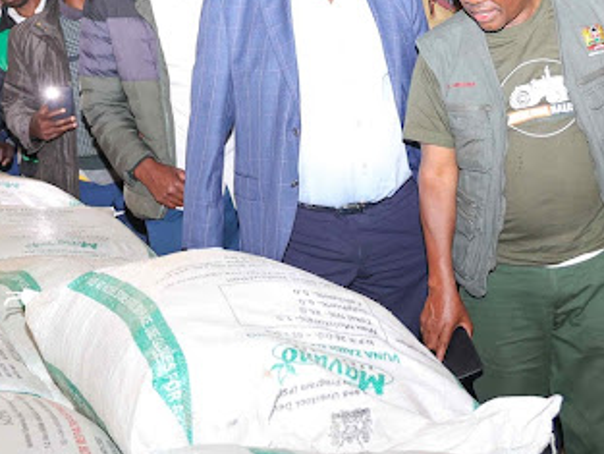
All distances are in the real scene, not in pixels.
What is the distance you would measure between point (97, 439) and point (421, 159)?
4.20ft

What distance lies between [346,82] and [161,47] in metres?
0.89

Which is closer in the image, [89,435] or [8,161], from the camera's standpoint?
[89,435]

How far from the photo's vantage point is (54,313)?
1989mm

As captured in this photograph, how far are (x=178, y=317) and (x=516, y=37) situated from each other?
4.12ft

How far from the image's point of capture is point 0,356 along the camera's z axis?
6.52 feet

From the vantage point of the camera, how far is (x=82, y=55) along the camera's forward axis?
357 cm

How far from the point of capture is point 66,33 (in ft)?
14.0

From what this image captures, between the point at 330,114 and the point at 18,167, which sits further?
the point at 18,167

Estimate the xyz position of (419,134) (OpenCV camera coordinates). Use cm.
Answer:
(29, -23, 259)

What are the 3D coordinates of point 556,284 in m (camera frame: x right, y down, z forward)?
(0.65, 0.15, 2.64)

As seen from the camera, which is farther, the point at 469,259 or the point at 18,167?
the point at 18,167

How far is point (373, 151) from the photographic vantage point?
2823 mm

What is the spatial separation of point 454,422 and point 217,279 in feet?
1.60

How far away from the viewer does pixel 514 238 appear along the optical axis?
2.65m

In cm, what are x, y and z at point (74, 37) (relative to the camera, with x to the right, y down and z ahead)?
(-91, -76, 425)

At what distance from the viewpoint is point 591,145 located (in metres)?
2.54

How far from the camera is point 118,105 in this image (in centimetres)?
360

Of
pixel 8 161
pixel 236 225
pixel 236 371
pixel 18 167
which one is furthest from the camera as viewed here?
pixel 18 167

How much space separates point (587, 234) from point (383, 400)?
120 cm

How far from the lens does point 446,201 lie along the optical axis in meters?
2.62

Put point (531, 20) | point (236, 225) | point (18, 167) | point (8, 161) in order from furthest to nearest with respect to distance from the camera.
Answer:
point (18, 167) > point (8, 161) > point (236, 225) > point (531, 20)

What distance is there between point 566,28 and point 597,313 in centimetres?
74
